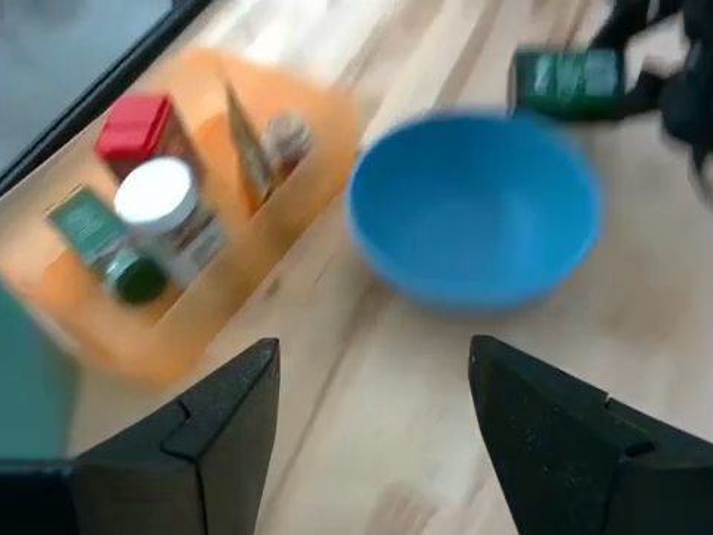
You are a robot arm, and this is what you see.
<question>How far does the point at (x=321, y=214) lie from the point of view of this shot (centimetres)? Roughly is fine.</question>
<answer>39 cm</answer>
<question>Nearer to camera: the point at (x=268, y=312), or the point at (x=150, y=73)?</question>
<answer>the point at (x=268, y=312)</answer>
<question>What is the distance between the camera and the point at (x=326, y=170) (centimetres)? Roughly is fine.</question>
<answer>38 cm</answer>
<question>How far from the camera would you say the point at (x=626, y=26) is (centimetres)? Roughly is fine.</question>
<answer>36 cm</answer>
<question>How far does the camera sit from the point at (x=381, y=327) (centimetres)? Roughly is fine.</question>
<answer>33 cm</answer>
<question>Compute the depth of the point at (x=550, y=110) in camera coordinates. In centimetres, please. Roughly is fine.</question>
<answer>36 cm</answer>
